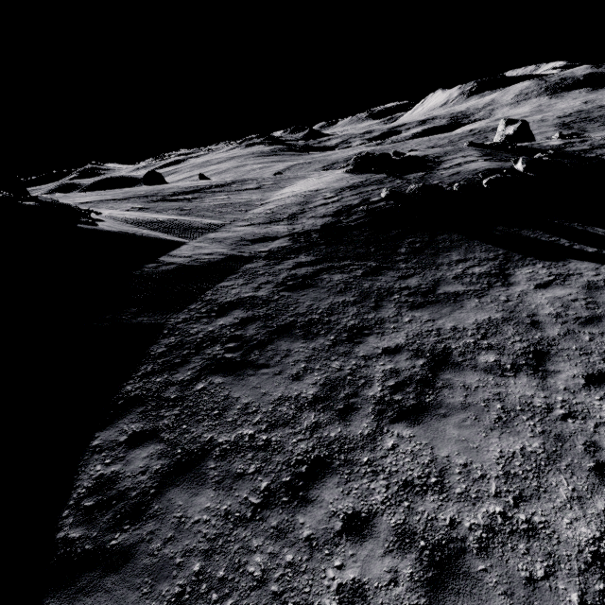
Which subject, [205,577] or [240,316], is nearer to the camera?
[205,577]

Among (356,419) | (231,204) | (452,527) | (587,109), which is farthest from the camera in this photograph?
(587,109)

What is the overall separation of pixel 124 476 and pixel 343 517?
3.69 m

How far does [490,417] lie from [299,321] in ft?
16.7

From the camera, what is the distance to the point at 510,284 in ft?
32.3

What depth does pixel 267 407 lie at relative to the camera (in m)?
6.29

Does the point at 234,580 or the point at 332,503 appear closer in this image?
the point at 234,580

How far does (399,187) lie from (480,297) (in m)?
10.9

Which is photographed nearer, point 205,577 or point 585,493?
point 205,577

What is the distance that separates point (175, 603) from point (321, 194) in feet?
64.8

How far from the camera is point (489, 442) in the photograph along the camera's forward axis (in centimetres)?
536

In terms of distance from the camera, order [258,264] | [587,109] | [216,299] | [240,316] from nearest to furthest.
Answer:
[240,316], [216,299], [258,264], [587,109]

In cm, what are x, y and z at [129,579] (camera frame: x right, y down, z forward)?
(-228, 366, 399)

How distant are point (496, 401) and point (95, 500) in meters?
7.42

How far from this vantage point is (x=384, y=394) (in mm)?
6523

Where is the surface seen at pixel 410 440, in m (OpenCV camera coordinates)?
(1.98, 2.53, 5.53)

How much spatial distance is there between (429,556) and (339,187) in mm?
19658

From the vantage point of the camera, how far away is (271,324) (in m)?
8.82

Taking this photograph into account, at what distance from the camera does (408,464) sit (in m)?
5.15

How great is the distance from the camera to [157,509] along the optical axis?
4.68 metres

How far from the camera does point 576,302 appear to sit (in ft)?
28.0

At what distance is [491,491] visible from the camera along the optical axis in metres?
4.68

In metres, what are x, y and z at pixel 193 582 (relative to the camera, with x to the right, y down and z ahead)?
(-1.43, 3.66, 3.96)
